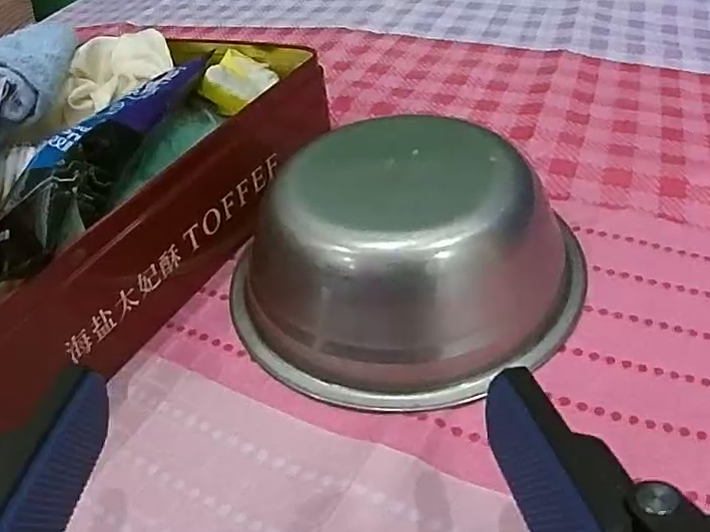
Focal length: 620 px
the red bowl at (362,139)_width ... No red bowl in this image
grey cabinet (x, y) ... No grey cabinet in view
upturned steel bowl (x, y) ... (412,252)
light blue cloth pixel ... (26,60)
